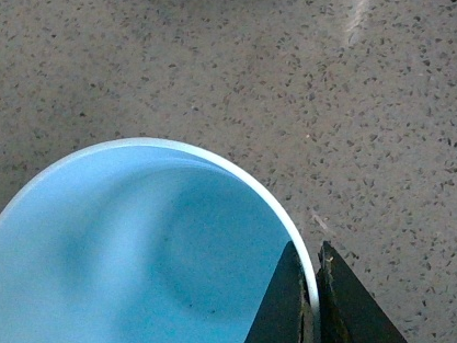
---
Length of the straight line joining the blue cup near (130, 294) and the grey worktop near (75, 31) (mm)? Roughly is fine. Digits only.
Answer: 131
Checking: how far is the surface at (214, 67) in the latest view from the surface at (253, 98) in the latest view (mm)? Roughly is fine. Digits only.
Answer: 24
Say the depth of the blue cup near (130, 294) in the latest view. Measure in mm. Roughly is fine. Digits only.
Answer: 151
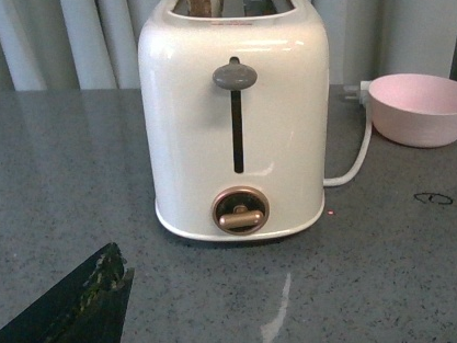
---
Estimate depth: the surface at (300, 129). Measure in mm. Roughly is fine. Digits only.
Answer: 272
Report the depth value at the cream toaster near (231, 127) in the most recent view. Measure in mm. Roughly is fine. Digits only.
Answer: 265
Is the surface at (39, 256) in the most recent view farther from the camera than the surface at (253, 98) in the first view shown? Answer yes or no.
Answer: yes
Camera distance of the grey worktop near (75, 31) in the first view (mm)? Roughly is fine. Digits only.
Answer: 212
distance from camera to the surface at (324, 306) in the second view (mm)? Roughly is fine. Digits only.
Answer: 278
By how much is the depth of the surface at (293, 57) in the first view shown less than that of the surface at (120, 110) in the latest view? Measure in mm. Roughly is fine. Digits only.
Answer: 371
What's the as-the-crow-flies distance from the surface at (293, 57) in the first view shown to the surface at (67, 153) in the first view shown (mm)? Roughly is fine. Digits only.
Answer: 114
